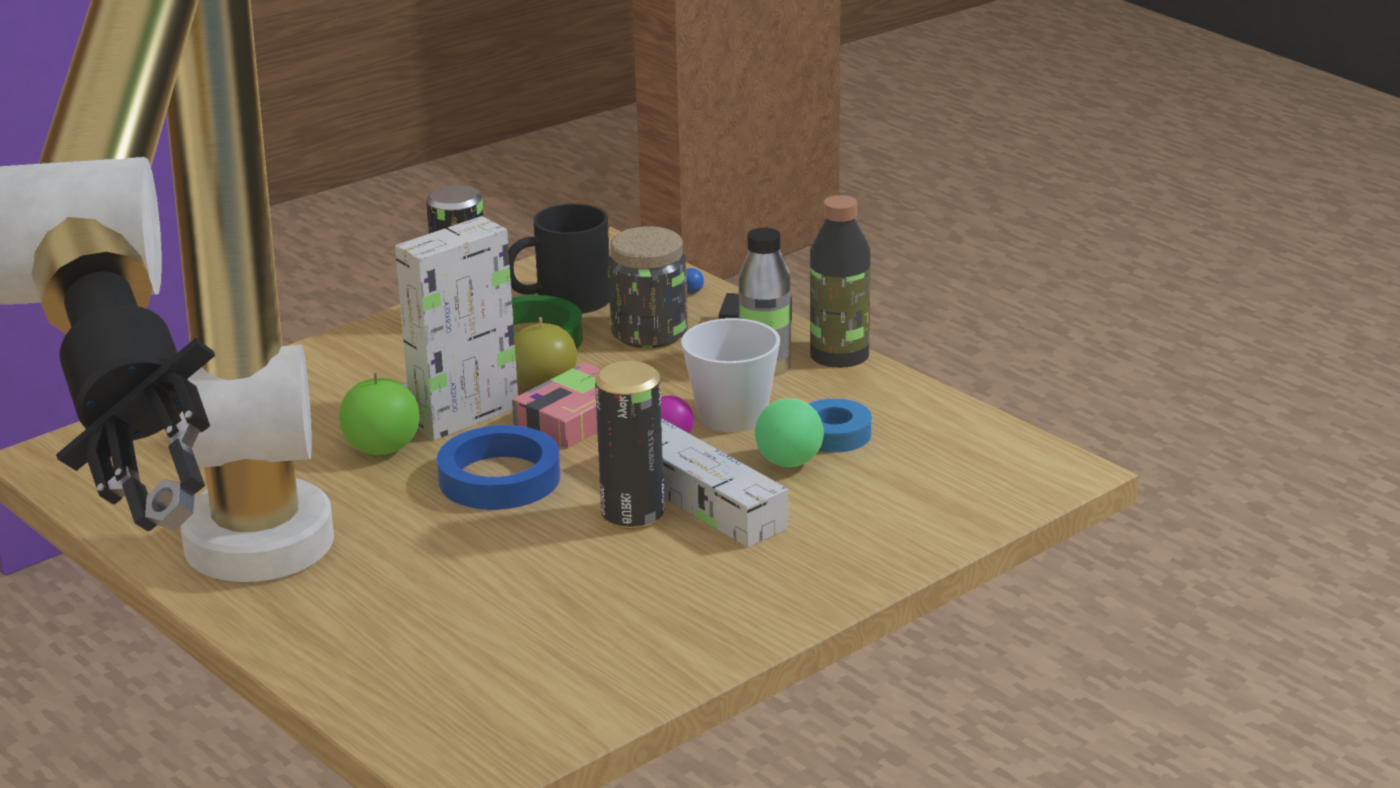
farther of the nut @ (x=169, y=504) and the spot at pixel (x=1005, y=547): spot at pixel (x=1005, y=547)
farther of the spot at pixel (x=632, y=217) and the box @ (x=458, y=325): spot at pixel (x=632, y=217)
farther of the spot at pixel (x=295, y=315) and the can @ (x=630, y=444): spot at pixel (x=295, y=315)
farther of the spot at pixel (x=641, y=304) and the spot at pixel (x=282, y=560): spot at pixel (x=641, y=304)
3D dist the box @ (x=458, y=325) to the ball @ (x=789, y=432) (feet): 1
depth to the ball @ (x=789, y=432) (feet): 7
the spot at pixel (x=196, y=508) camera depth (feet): 7
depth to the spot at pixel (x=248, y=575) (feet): 6
